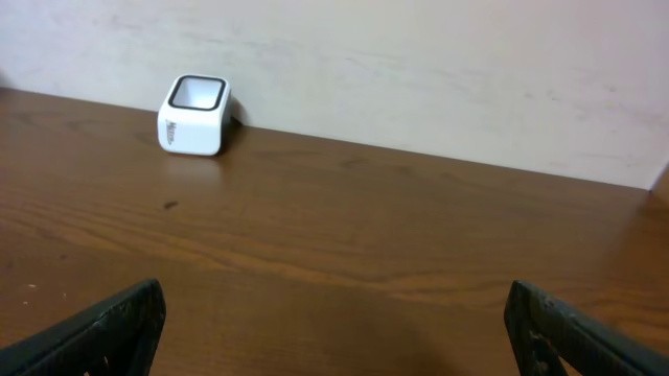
The point at (602, 245) has a depth from the camera of 16.9 inches.
The camera is separated from the point at (391, 47) by 20.2 inches.
The point at (253, 346) sits 10.1 inches from the camera.
From the point at (115, 150) to the point at (391, 47) it is 16.8 inches.
The real-world distance between the point at (362, 322) and the point at (197, 70) is approximately 19.2 inches.
The point at (500, 157) and the point at (602, 245) are 8.2 inches apart.
Measured from the camera, the closer of the point at (500, 157) and the point at (115, 150) is the point at (115, 150).
In camera coordinates, the point at (197, 70) has a depth of 22.4 inches.
